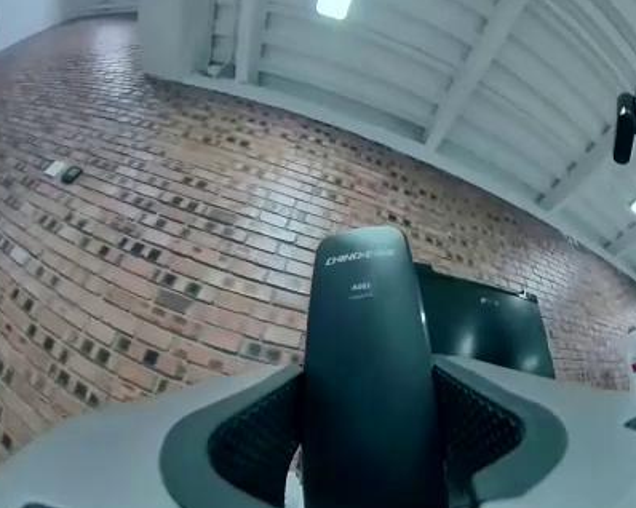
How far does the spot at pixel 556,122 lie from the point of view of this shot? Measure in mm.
Roughly 1224 millimeters
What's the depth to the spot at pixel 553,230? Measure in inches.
Roughly 60.7 inches
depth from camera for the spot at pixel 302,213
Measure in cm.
Roughly 101.0 centimeters
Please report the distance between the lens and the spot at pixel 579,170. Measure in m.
Roughly 1.362 meters
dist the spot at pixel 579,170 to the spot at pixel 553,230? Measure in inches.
Roughly 26.4 inches
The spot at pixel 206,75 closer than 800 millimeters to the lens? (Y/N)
N
